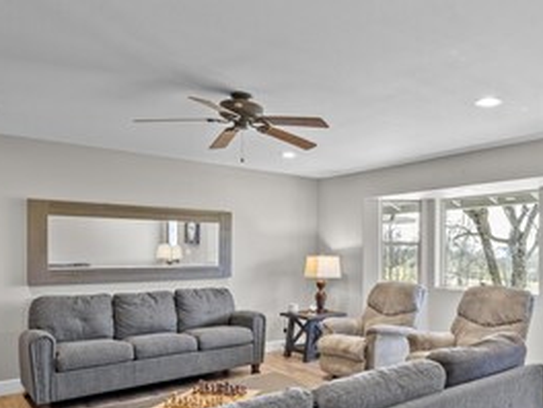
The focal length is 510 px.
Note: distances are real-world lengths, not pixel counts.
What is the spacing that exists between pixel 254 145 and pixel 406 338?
2386 mm

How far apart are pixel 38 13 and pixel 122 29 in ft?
1.08

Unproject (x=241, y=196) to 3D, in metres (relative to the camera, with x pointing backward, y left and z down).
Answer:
(-6.63, 0.27, -0.05)

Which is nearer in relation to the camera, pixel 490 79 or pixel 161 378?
pixel 490 79

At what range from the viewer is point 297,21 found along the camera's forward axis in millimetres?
2474

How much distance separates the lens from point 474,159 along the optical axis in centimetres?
485

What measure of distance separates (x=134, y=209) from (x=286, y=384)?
2500 millimetres

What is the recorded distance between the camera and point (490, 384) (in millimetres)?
1854

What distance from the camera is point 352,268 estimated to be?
6502 mm

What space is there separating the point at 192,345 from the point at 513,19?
410 centimetres

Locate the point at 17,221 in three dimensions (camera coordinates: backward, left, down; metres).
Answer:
(-5.42, 2.20, 0.22)

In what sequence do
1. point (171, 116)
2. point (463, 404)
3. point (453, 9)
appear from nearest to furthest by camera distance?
point (463, 404) < point (453, 9) < point (171, 116)

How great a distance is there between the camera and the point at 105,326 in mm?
5205

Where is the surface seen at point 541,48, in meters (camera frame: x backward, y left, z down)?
(-2.43, -1.39, -0.80)

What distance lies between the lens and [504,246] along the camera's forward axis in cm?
489

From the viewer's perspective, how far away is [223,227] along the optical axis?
6451 mm

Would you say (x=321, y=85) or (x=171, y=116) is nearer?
(x=321, y=85)

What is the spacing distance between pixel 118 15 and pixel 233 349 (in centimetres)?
361

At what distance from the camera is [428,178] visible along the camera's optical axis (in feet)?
17.6

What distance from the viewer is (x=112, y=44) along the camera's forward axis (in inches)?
116

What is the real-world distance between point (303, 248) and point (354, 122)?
3.23 metres

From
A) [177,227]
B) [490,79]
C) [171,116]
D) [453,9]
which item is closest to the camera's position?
[453,9]

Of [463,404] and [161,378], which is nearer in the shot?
[463,404]
